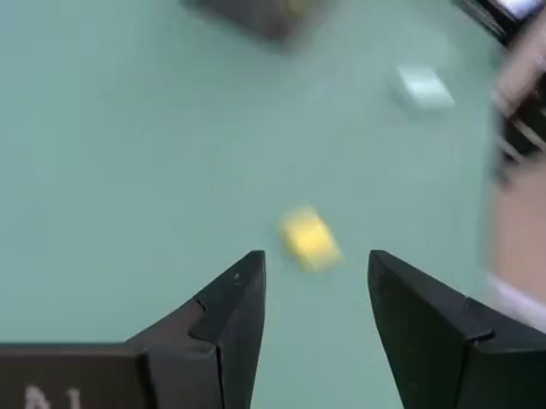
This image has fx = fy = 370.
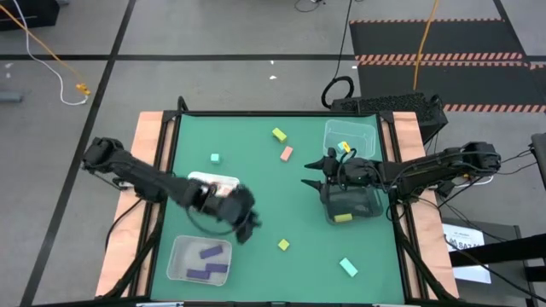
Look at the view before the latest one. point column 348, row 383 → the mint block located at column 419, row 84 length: 31.5 cm
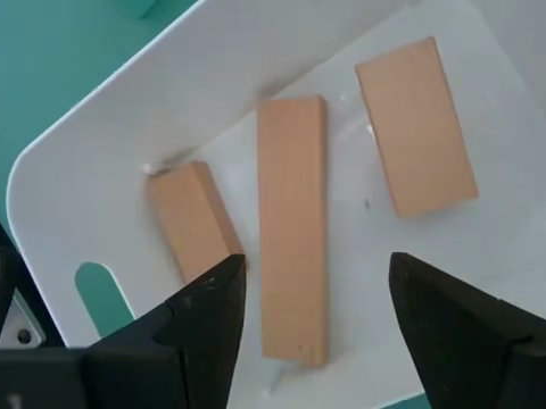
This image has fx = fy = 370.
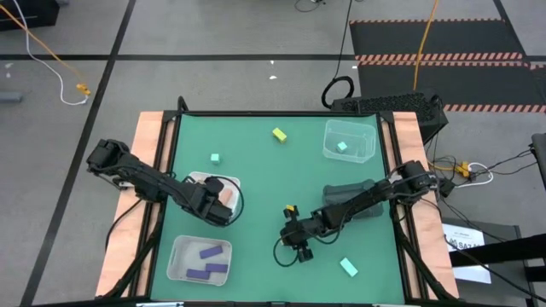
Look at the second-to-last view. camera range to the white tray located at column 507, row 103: 15.3 cm
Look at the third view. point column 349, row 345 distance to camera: 18.1 cm
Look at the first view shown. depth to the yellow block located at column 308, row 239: 27.0 cm
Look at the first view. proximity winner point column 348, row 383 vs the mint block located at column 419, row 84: point column 348, row 383
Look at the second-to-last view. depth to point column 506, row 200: 15.6 cm
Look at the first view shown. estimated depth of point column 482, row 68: 46.2 cm
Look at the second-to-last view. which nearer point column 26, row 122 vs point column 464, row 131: point column 464, row 131
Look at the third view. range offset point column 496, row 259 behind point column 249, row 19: 3.7 cm
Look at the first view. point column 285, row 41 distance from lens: 33.8 cm
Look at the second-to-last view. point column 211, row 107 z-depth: 16.6 cm
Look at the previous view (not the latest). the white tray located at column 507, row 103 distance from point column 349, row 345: 13.2 cm
